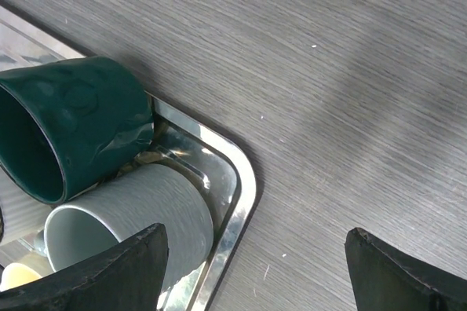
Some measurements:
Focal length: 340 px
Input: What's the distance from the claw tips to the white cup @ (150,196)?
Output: 5 inches
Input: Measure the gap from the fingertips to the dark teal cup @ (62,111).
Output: 6 inches
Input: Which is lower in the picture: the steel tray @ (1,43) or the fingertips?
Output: the fingertips
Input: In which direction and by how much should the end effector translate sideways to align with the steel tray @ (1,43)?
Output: 10 inches to the left
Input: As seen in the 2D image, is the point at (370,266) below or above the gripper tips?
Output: below
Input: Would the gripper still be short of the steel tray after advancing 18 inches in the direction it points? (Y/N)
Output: N
